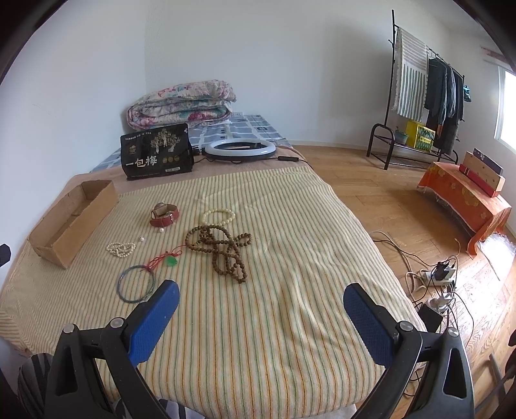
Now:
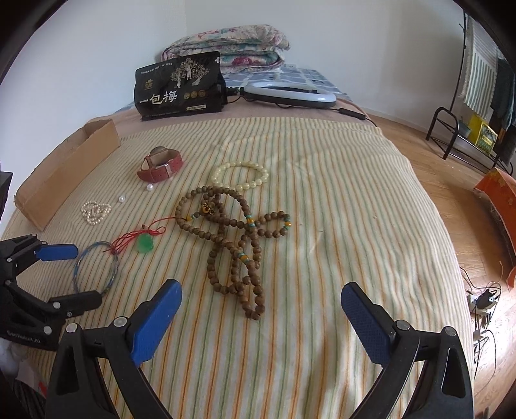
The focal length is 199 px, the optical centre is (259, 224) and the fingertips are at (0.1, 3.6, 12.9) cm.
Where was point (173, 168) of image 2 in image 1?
[174, 216]
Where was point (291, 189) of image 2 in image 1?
[249, 221]
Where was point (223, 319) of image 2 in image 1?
[227, 286]
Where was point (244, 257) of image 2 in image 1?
[232, 254]
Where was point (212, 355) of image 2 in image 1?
[225, 304]
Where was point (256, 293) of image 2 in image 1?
[242, 270]
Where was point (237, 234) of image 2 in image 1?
[224, 247]
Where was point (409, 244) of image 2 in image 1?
[325, 237]
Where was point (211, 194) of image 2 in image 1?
[204, 229]
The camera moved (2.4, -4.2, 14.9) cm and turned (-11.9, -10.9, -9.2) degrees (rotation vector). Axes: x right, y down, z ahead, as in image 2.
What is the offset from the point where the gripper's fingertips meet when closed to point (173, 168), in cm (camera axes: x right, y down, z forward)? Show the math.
Match in image 1: (174, 216)
Lens distortion: small
With the camera's turn undone = (174, 216) rotated by (11.9, 10.9, 9.2) degrees = (219, 165)
Disparity in x = 219 − 173 = 46 px
Pixels from centre = 219 − 259 = -40 px
Depth = (focal length × move right − pixels from centre × move ahead) / disparity = (199 × 2.4 − (-40) × 14.9) / 46 = (477.6 − (-596)) / 46 = 1073.6 / 46 = 23.3 cm
Right of the camera ≈ -11.1 cm
Down from the camera ≈ -7.3 cm
From the fingertips = (right, down, depth) − fingertips = (-11.1, -7.3, 23.3) − (0.1, 3.6, 12.9) = (-11.2, -10.9, 10.4) cm
Between the fingers? no
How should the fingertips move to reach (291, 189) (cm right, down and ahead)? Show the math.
Match in image 1: (249, 221)
Lens distortion: small
With the camera's turn undone = (249, 221) rotated by (11.9, 10.9, 9.2) degrees = (291, 180)
Disparity in y = 180 − 189 = -9 px, too small to triangulate
Depth by eye ≈ 21.2 cm
Right of the camera = (x − centre x) × depth / focal length = (291 − 259) × 21.2 / 199 = 3.4 cm
Down from the camera = (y − centre y) × depth / focal length = (189 − 224) × 21.2 / 199 = -3.7 cm
From the fingertips = (right, down, depth) − fingertips = (3.4, -3.7, 21.2) − (0.1, 3.6, 12.9) = (3.3, -7.3, 8.3) cm
Between the fingers? no
